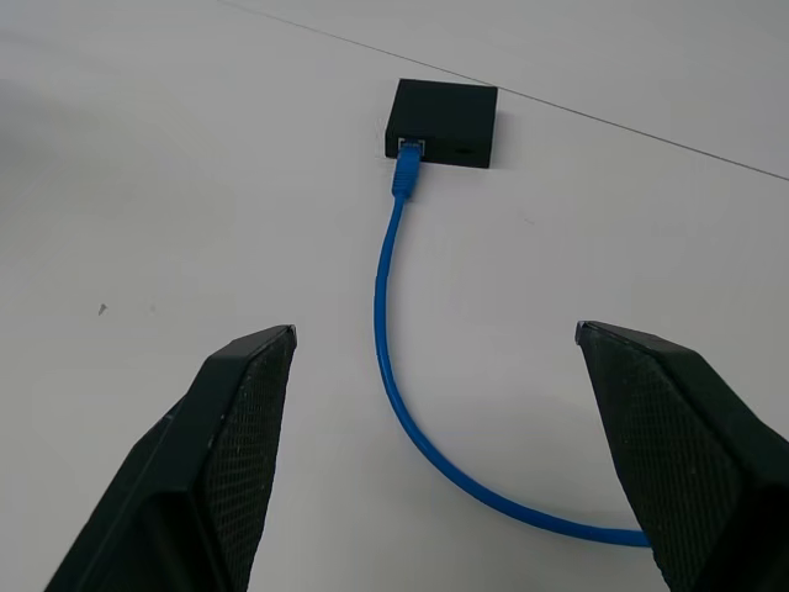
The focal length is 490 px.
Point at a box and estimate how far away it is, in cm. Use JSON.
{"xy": [443, 122], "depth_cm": 26.8}
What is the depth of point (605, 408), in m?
0.091
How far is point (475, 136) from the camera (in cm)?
26.3
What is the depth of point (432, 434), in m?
0.192
